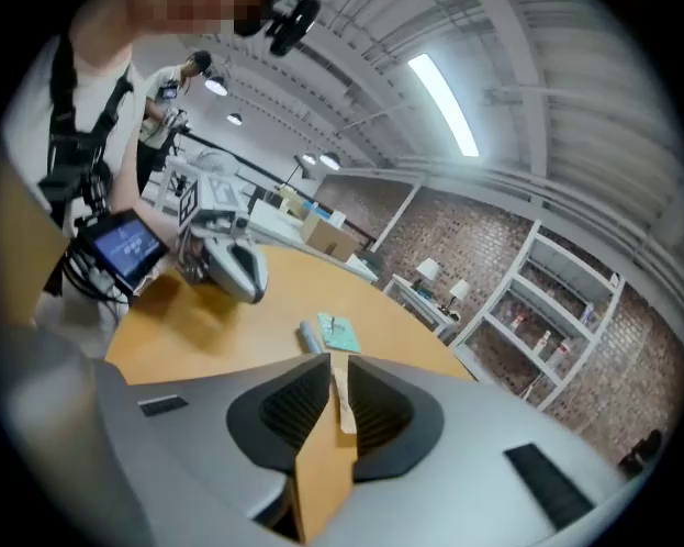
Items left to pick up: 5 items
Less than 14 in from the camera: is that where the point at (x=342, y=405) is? yes
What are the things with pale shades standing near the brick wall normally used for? Giving light
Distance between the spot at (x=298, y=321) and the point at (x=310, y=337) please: about 2.3 in
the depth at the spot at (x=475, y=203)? about 67.3 in
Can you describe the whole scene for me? A gripper is held over a wooden table with a few small items on it, including a teal card-like object. A person wearing dark straps stands at the left near a second gripper and a small screen, with another person further back. Behind them is a large room with a brick wall, white shelves, lamps and a white ceiling.
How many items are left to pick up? 5 items
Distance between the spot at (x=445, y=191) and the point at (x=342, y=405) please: about 112.3 in
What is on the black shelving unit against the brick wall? The shelving unit is white, not black; it holds a few bottles or similar small items.
